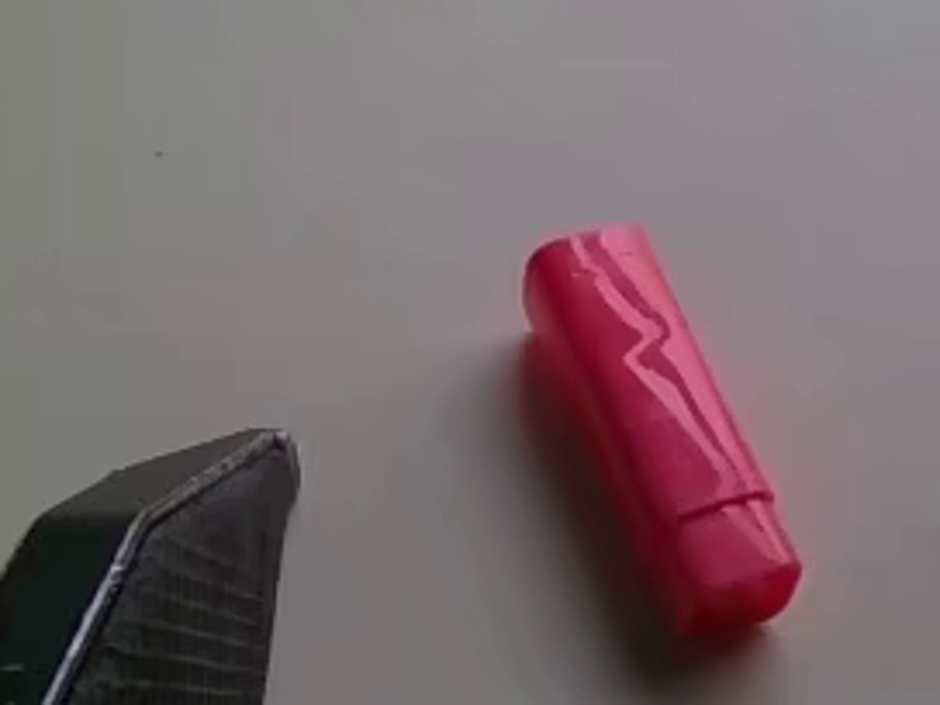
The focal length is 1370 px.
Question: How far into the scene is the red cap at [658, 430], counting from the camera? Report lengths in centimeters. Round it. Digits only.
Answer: 10

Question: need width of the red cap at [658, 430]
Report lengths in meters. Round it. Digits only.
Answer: 0.01

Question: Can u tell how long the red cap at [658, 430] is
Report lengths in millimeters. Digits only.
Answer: 34

